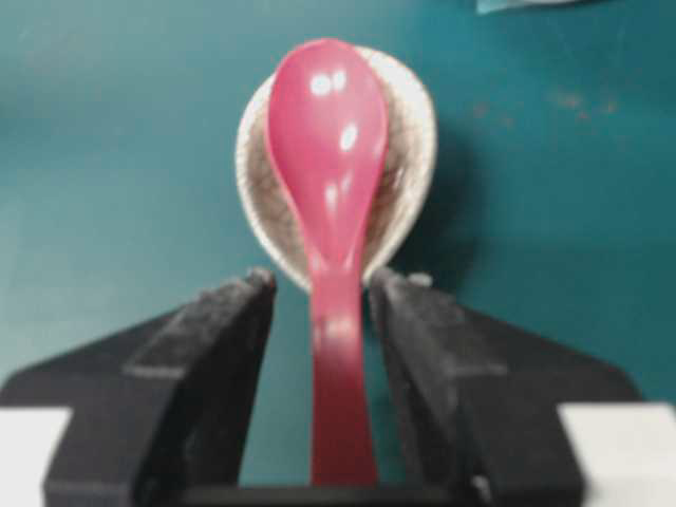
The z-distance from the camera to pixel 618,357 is 0.196m.
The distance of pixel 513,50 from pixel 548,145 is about 0.045m.
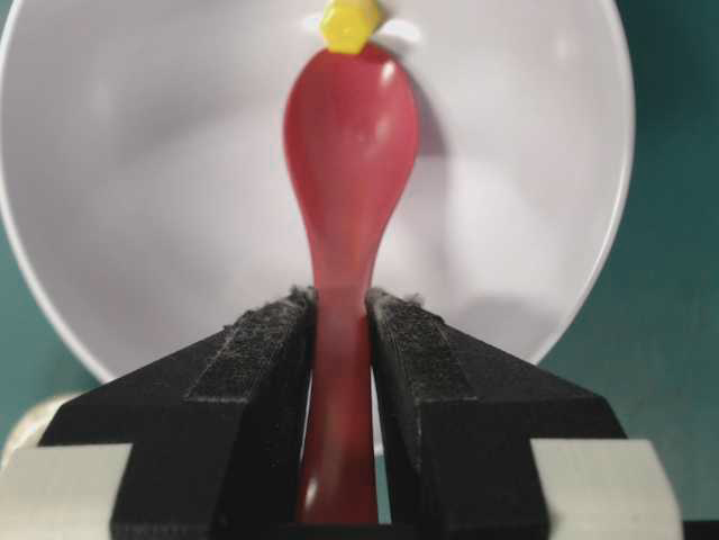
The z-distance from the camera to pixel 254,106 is 0.223m.
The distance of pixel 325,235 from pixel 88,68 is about 0.078m.
